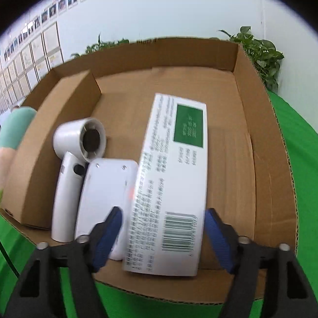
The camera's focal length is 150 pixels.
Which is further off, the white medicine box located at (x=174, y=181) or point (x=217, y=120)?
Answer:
Point (x=217, y=120)
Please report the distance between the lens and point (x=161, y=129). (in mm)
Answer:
Around 159 millimetres
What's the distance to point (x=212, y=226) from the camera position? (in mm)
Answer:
Around 93 millimetres
